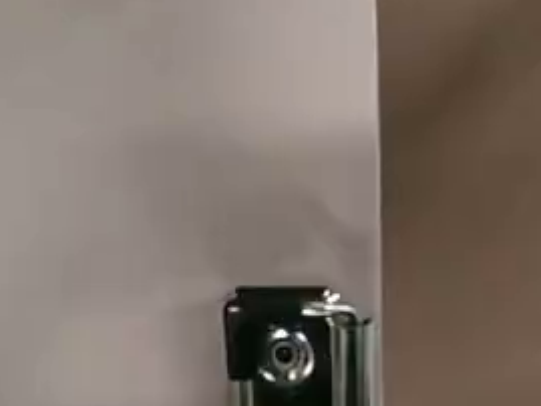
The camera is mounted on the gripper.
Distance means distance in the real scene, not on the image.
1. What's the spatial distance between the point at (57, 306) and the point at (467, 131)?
approx. 412 millimeters
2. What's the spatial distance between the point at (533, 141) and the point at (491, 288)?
approx. 121 millimeters
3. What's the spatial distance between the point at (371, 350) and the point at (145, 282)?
approx. 46 millimeters
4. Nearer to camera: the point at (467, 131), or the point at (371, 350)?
the point at (371, 350)
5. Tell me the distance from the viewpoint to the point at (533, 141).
approx. 544 millimeters
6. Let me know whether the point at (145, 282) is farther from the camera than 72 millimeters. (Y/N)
Y
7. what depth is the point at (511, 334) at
approx. 618 millimeters
